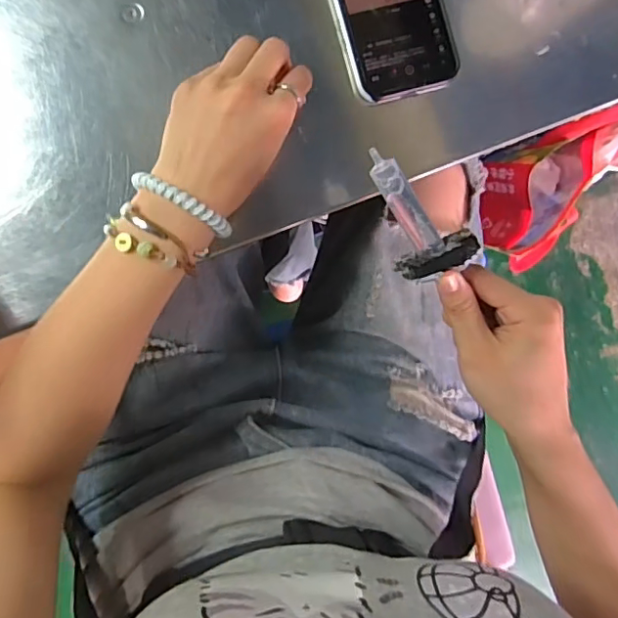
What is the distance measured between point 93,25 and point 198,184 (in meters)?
0.155

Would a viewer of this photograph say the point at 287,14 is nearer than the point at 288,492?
Yes

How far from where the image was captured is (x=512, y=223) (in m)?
0.865

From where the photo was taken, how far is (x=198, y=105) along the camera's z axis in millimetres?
307

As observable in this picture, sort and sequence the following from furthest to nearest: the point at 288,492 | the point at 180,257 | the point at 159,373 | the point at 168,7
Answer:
the point at 159,373, the point at 288,492, the point at 168,7, the point at 180,257

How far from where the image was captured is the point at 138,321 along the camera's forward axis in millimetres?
327

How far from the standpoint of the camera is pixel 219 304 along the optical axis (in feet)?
1.549

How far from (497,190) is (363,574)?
0.714 metres

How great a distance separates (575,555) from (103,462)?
35.1 centimetres

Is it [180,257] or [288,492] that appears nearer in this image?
[180,257]

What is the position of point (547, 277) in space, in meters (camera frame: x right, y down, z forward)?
(0.520, -0.076, 1.235)

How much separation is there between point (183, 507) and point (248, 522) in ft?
0.166

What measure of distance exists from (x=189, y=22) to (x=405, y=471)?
1.247 ft

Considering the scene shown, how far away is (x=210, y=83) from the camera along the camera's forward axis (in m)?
0.305

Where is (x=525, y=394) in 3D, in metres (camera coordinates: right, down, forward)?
(0.125, 0.047, 0.335)

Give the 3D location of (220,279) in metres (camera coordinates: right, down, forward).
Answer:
(-0.075, -0.027, 0.464)

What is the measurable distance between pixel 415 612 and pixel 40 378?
0.223 meters

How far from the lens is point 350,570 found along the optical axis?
0.307 meters

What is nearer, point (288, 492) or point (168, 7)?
point (168, 7)

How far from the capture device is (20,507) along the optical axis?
296 millimetres

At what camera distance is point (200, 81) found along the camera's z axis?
307 mm

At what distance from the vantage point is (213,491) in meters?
0.425

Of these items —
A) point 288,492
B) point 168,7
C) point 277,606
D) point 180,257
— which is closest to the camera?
point 277,606
